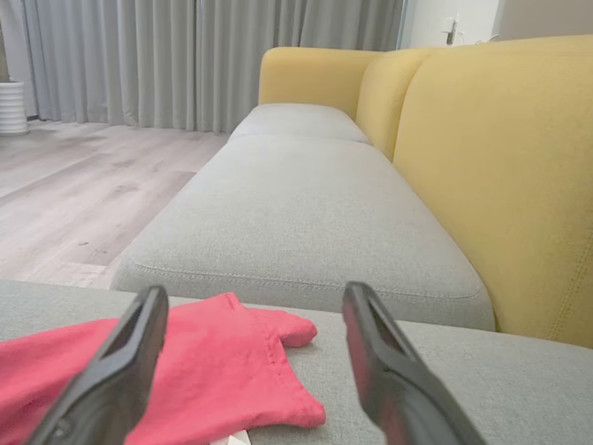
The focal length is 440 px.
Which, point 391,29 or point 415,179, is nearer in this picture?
point 415,179

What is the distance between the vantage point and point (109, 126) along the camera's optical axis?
3.615m

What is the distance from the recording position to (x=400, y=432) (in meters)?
0.072

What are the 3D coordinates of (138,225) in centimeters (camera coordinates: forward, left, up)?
(161.3, 60.5, -0.9)

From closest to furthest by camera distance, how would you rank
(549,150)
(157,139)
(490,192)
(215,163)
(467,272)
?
1. (549,150)
2. (467,272)
3. (490,192)
4. (215,163)
5. (157,139)

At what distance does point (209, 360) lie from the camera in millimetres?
320

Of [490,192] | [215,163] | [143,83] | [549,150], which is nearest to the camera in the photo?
[549,150]

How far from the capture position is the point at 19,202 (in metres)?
1.729

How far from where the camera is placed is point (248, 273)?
23.40 inches

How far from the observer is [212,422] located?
0.880 ft

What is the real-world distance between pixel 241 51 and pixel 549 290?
11.124 feet

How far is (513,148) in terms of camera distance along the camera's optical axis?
2.291 ft

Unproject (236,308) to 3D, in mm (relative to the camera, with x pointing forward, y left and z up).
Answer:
(400, 57, -81)

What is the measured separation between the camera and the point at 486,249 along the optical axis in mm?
716

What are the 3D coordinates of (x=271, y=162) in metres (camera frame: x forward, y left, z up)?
(1.114, 0.065, 0.150)

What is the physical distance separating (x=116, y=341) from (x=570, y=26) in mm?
1432

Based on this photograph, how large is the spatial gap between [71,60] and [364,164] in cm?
337.8

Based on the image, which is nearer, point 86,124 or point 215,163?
point 215,163

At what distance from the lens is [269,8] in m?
3.447

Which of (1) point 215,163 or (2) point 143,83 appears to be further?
(2) point 143,83

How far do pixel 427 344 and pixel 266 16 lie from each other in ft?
11.505

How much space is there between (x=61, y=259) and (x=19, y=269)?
12.4 cm

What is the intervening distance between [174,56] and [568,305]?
3587 mm
